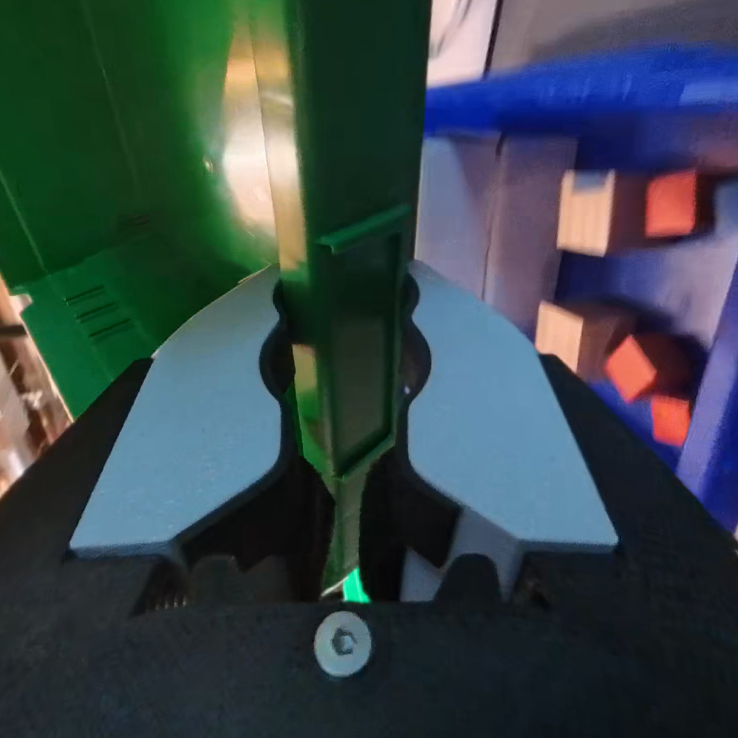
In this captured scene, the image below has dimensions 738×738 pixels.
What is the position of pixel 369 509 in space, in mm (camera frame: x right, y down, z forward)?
(0, 37, 144)

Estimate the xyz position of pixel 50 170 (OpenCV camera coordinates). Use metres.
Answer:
(-0.193, -0.121, 0.276)

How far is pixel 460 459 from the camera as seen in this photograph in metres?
0.076

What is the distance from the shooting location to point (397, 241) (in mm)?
104

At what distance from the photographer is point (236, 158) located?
20.4 centimetres

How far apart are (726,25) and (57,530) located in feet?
1.005

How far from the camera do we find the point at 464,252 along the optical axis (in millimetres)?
325

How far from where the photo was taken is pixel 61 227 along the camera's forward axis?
0.297 meters

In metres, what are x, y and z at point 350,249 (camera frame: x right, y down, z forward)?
(-0.004, -0.025, 0.097)

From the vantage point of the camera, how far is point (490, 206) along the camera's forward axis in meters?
0.314

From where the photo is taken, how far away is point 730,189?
208 millimetres

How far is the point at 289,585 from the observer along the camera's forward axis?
0.099 m

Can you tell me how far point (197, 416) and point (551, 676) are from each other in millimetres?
58

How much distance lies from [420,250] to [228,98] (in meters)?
0.162

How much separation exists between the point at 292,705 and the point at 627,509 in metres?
0.048

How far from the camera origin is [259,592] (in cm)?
8.9
